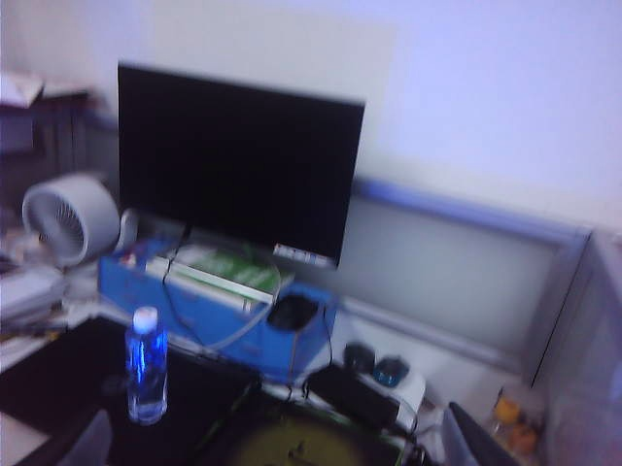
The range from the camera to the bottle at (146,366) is 641 millimeters.
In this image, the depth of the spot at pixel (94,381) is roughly 735 millimeters.
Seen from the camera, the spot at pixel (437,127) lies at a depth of 799 millimeters.
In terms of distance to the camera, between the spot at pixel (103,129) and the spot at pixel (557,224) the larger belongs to the spot at pixel (103,129).
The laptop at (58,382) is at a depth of 718 millimeters.
